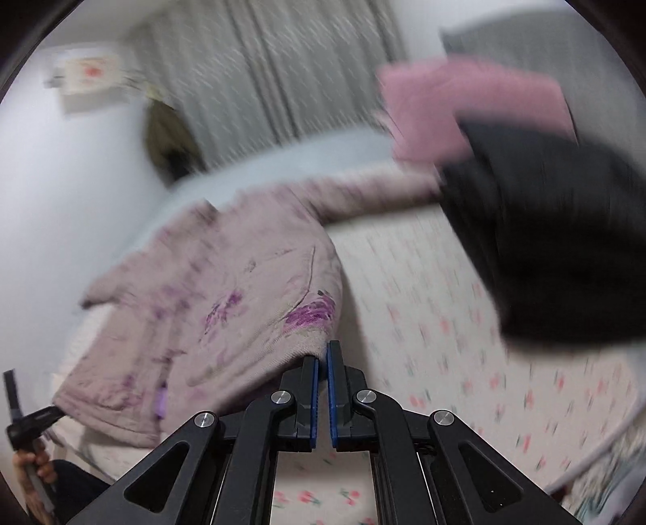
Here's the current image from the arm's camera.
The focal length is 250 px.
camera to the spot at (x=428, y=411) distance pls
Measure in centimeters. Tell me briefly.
Looking through the camera, the spot at (x=428, y=411) is about 17.7 centimeters away.

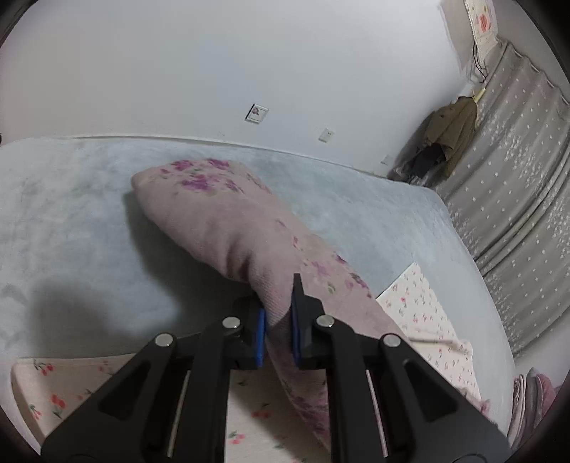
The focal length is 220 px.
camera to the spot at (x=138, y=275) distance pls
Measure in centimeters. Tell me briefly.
Looking through the camera, the spot at (x=138, y=275) is about 14.2 centimeters away.

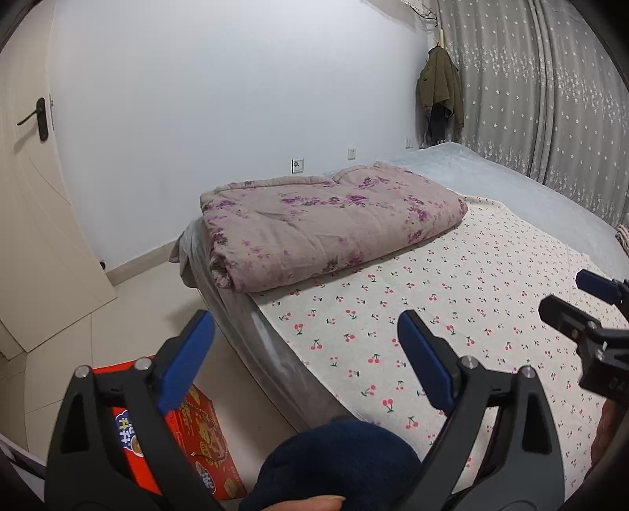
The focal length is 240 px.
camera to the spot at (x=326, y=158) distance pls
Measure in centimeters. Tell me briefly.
Looking through the camera, the spot at (x=326, y=158) is about 167.5 centimeters away.

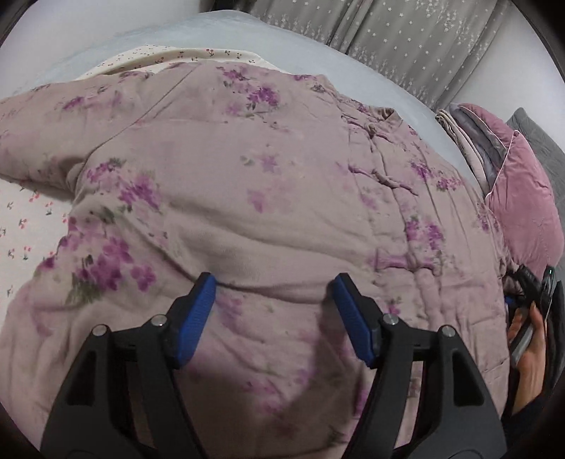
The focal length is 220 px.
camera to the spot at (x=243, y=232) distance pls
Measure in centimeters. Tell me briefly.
Looking through the camera, the spot at (x=243, y=232) is about 12.4 centimeters away.

